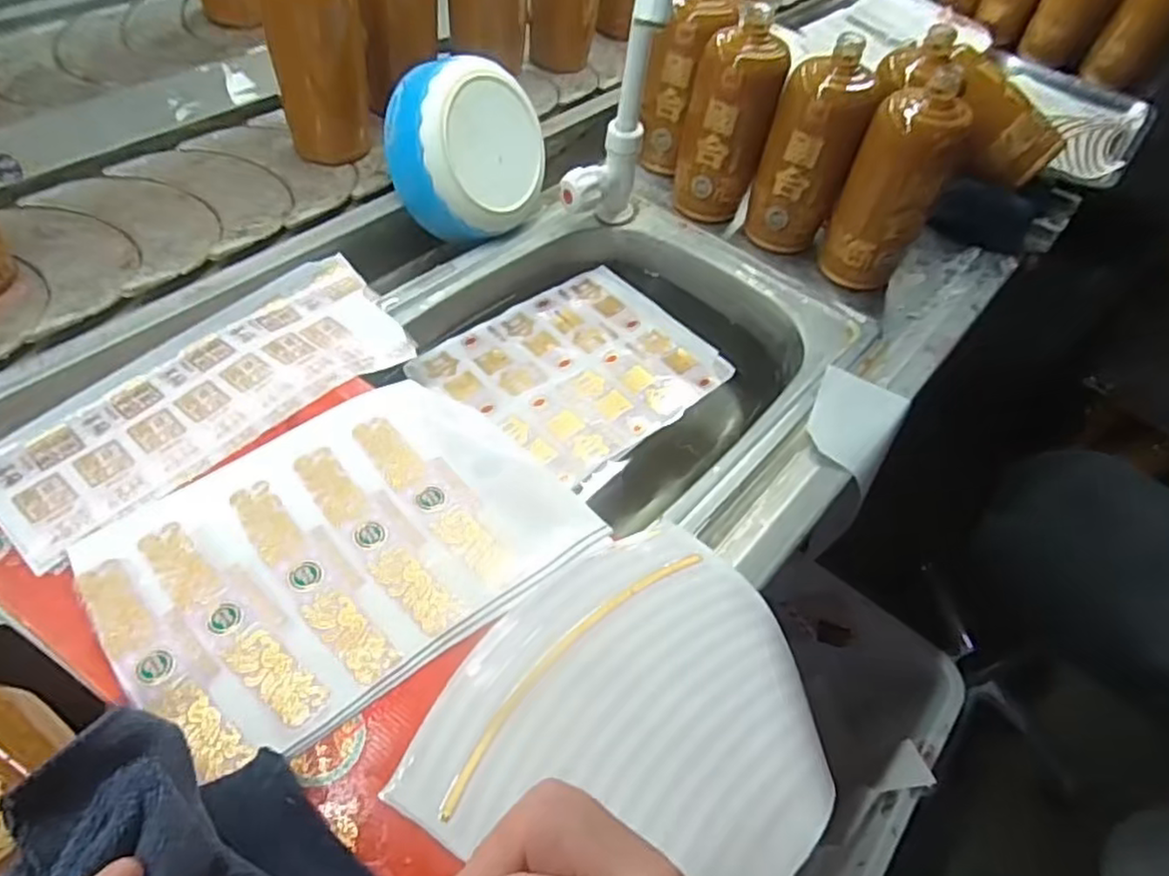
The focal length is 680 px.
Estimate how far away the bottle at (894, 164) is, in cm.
63.2
